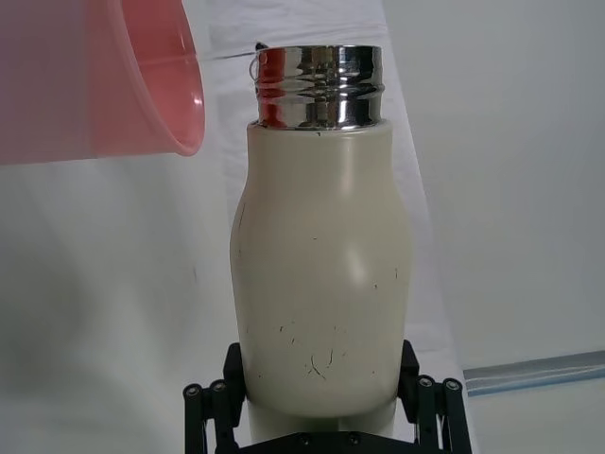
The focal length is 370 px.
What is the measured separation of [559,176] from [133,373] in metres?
0.775

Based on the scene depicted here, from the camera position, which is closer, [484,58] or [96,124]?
[96,124]

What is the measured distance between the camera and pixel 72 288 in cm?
17.7

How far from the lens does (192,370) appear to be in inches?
12.24

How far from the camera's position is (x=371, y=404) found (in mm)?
146

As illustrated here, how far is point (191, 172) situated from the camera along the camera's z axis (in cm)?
39.8

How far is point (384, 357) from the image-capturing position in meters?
0.141

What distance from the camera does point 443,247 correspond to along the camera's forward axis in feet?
2.364

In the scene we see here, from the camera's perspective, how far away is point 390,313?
5.37 inches

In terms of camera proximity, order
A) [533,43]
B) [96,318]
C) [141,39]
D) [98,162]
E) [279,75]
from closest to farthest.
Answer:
[279,75], [141,39], [96,318], [98,162], [533,43]

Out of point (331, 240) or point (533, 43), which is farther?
point (533, 43)

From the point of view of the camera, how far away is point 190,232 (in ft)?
1.196

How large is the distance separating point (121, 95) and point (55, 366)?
0.130 m

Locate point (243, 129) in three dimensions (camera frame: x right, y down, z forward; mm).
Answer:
(-104, -173, 620)

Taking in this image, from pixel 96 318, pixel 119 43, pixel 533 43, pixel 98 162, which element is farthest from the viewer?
pixel 533 43

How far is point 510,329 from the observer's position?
28.52 inches

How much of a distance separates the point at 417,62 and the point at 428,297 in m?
0.427

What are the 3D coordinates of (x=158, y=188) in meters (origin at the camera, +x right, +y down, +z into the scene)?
(-0.120, -0.036, 0.304)

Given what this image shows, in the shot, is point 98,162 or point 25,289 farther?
point 98,162

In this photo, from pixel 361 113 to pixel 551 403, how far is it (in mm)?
852

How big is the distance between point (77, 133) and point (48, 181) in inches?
3.59

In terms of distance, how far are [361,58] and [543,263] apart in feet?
2.480

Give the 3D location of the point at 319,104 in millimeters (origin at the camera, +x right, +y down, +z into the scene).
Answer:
(4, -38, 110)
